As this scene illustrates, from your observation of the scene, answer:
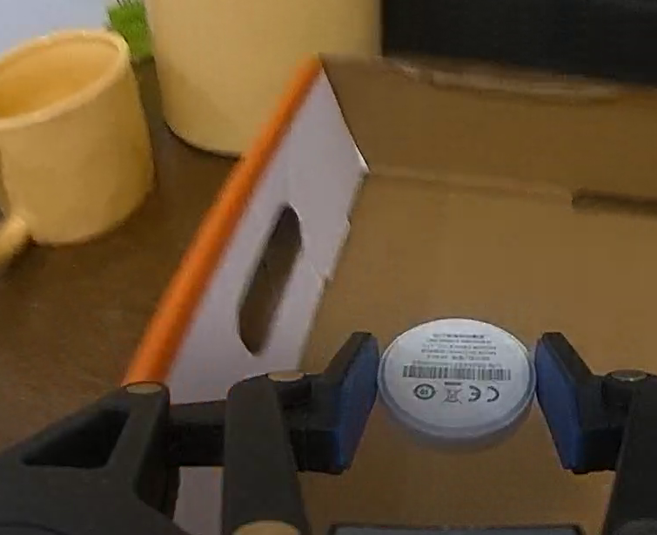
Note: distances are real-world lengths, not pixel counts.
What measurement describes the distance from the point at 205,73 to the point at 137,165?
0.061m

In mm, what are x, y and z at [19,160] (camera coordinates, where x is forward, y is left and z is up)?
(284, 150, 45)

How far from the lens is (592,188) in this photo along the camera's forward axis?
31.1 cm

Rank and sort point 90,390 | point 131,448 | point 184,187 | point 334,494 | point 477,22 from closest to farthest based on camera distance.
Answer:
point 131,448 < point 334,494 < point 90,390 < point 184,187 < point 477,22

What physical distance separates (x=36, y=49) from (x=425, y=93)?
0.221 m

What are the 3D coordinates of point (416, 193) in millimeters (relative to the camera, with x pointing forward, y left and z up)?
(328, -45, 38)

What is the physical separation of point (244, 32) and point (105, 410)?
0.845ft

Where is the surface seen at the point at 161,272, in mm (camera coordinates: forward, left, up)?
(306, 81, -4)

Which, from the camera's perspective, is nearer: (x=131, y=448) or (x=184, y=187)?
(x=131, y=448)

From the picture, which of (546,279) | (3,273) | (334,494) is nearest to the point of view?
(334,494)

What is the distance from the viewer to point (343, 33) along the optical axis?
0.332 meters

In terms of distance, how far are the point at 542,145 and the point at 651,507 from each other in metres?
0.262

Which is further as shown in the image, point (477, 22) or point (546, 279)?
point (477, 22)

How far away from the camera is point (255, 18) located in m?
0.309

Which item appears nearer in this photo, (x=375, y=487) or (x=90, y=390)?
(x=375, y=487)

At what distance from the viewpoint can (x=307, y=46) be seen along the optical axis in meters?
0.325

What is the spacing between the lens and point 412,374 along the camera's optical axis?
14.8 centimetres

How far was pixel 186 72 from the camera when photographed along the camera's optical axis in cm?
33.8

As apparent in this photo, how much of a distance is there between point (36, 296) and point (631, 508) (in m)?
0.297

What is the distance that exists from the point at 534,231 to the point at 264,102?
6.18 inches

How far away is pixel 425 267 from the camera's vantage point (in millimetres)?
295

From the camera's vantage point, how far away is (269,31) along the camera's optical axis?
31.4cm

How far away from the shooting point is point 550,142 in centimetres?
29.8
